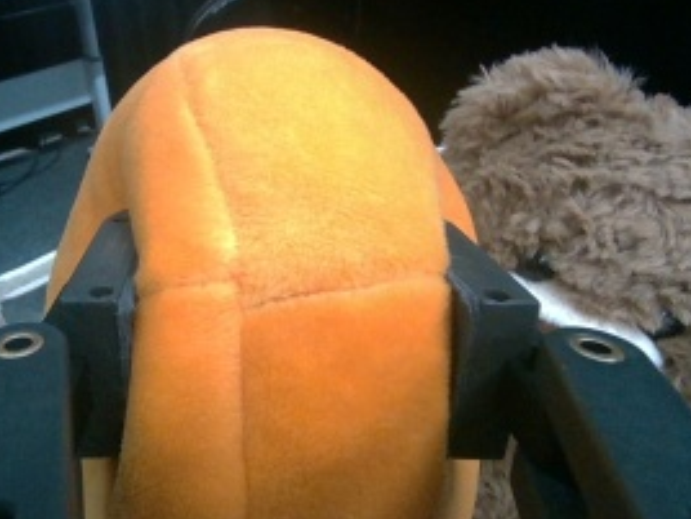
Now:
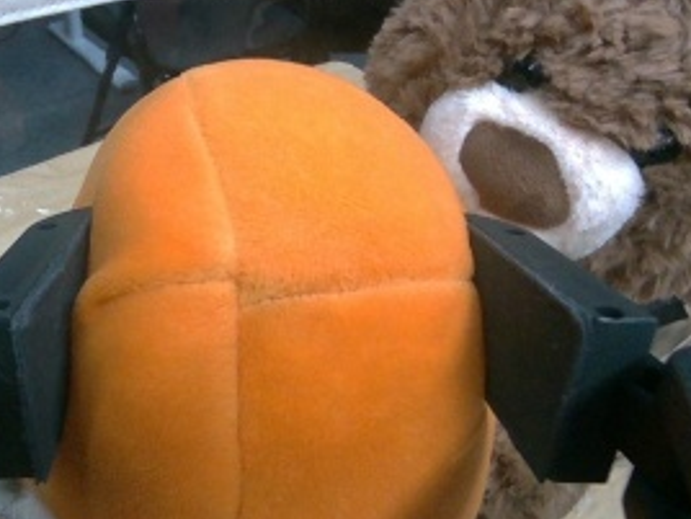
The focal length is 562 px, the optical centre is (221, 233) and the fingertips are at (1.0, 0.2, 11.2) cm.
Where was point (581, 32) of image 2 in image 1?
[578, 235]
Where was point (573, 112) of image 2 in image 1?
[585, 302]
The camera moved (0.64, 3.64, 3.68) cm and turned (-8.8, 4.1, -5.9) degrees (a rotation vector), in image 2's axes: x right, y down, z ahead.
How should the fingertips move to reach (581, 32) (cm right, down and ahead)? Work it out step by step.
Match in image 1: (578, 235)
Lens distortion: small
Corrected for the turn = (578, 235) rotated by (8.8, -4.1, 5.9) degrees = (528, 184)
Shift in y = 184 - 32 = 152 px
Pixels from centre = 184 - 233 = -49 px
Depth = (focal length * move down - pixels from centre * move ahead) / shift = (562 * 3.64 - (-49) * 3.68) / 152 = (2045.68 - (-180.32)) / 152 = 2226 / 152 = 14.6 cm
Right of the camera = (x - centre x) * depth / focal length = (581 - 221) * 14.6 / 562 = 9.4 cm
Down from the camera = (y - centre y) * depth / focal length = (32 - 233) * 14.6 / 562 = -5.2 cm
Offset = (right, down, depth) - fingertips = (9.4, -5.2, 14.6) - (1.0, 0.2, 11.2) = (8.4, -5.4, 3.4) cm
If I closed now, would that point be between the fingertips? no
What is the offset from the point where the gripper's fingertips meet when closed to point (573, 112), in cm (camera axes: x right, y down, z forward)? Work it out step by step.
Match in image 1: (585, 302)
Lens distortion: small
Corrected for the turn = (585, 302) rotated by (8.8, -4.1, 5.9) degrees = (523, 247)
Shift in y = 247 - 112 = 135 px
Pixels from centre = 247 - 233 = 14 px
Depth = (focal length * move down - pixels from centre * move ahead) / shift = (562 * 3.64 - 14 * 3.68) / 135 = (2045.68 - 51.52) / 135 = 1994.16 / 135 = 14.8 cm
Right of the camera = (x - centre x) * depth / focal length = (573 - 221) * 14.8 / 562 = 9.3 cm
Down from the camera = (y - centre y) * depth / focal length = (112 - 233) * 14.8 / 562 = -3.2 cm
Offset = (right, down, depth) - fingertips = (9.3, -3.2, 14.8) - (1.0, 0.2, 11.2) = (8.3, -3.4, 3.6) cm
If I closed now, would that point be between the fingertips? no
